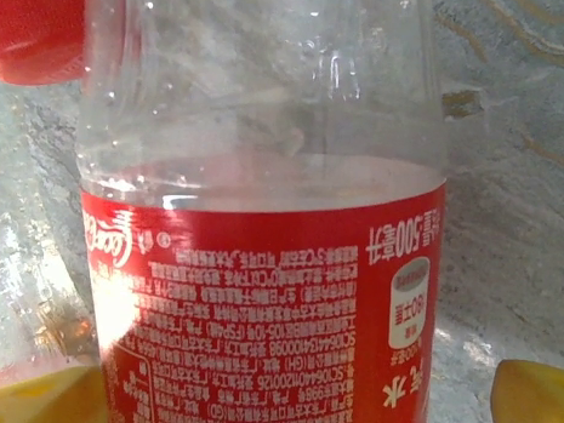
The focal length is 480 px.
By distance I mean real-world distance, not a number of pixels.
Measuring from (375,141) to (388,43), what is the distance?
0.071ft

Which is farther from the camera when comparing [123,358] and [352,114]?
[352,114]

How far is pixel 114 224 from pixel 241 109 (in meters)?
0.062

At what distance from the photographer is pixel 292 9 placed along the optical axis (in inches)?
4.26

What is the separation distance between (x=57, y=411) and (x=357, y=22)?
95mm

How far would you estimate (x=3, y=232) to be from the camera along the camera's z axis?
6.14 inches

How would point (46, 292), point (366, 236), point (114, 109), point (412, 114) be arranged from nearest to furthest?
point (366, 236) → point (412, 114) → point (114, 109) → point (46, 292)

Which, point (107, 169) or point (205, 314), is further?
point (107, 169)

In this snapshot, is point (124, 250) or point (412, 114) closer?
point (124, 250)

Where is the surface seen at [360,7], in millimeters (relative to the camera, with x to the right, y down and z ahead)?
(17, -45, 103)

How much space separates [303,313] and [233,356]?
1.1 centimetres

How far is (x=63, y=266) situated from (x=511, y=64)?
137 mm

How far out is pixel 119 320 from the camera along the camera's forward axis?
0.225 feet

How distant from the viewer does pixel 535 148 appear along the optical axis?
0.098m

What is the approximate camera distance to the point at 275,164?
11.9 cm

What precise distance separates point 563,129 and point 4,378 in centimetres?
19.3

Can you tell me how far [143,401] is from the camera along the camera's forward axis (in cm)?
6.9

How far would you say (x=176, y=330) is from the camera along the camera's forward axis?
0.063 m

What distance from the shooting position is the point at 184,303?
0.201 feet

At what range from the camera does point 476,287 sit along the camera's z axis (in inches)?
4.28

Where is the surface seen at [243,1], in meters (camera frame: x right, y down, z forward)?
(-0.009, -0.050, 0.112)

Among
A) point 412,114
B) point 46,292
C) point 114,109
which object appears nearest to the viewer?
point 412,114

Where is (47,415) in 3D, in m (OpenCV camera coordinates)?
(-0.036, 0.032, 0.074)
